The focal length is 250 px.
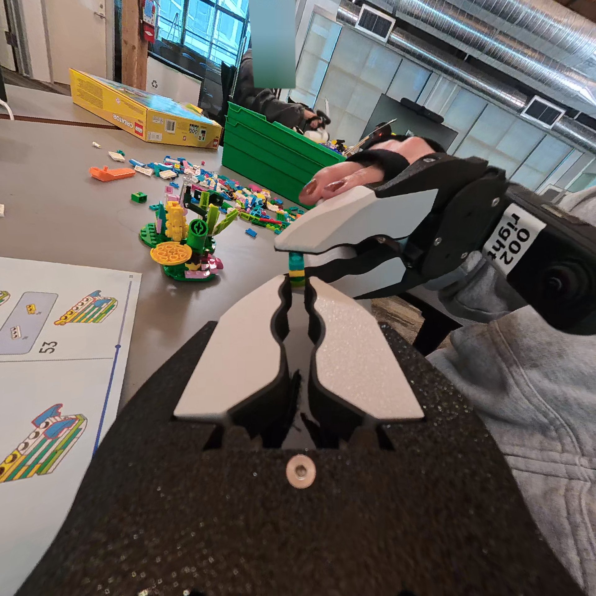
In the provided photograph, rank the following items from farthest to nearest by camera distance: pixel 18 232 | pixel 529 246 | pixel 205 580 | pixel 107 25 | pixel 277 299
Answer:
pixel 107 25
pixel 18 232
pixel 529 246
pixel 277 299
pixel 205 580

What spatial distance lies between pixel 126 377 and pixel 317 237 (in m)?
0.142

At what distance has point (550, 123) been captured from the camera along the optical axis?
4.871m

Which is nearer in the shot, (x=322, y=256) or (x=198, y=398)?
(x=198, y=398)

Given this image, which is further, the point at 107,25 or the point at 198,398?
the point at 107,25

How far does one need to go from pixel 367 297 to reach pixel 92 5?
564.4 cm

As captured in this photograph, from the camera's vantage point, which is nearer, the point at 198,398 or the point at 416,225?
the point at 198,398

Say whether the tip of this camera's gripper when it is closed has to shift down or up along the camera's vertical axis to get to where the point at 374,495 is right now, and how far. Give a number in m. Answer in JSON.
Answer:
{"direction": "down", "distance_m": 0.046}

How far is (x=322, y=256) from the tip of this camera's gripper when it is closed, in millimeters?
45

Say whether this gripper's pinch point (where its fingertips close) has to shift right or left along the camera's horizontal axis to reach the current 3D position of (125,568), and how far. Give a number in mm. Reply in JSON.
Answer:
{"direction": "left", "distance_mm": 27}

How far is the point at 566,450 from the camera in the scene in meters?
0.150

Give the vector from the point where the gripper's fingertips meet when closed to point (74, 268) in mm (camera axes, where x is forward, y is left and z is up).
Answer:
(56, 179, 14)

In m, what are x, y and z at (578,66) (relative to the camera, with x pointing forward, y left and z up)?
(3.346, -3.753, 3.092)

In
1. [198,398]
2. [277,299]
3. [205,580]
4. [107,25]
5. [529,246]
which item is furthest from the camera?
[107,25]

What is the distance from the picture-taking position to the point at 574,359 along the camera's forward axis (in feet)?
0.518

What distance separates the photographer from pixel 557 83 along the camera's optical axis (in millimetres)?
3760

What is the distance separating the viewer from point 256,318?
3.78 inches

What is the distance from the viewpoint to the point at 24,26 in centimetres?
274.9

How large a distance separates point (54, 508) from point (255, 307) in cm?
10.8

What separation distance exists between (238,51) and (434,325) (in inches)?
246.22

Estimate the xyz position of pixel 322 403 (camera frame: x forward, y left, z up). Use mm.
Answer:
(72, -7, -30)

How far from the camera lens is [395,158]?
14.6 cm

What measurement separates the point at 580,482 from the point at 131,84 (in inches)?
165.32

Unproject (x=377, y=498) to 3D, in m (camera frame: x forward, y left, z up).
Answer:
(0.046, -0.015, -0.037)

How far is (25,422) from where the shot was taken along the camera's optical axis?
114mm

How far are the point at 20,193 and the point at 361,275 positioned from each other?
0.335 m

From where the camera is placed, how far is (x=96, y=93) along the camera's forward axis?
0.512 m
